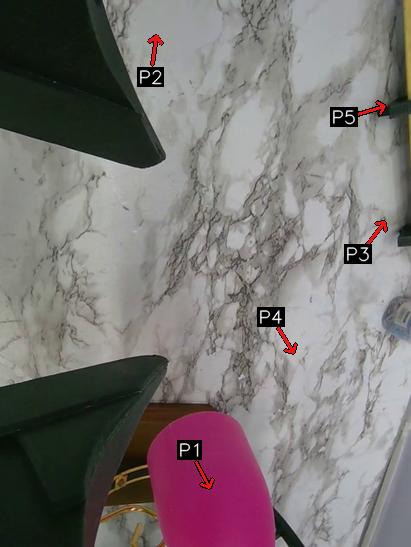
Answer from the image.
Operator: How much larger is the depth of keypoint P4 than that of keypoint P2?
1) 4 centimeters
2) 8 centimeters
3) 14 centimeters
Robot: 3
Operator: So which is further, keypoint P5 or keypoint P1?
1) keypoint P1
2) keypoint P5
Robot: 2
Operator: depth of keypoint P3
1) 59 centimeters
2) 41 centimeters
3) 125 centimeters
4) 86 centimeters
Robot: 2
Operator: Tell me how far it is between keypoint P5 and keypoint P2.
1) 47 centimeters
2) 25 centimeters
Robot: 2
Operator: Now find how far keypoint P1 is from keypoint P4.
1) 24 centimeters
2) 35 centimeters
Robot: 1
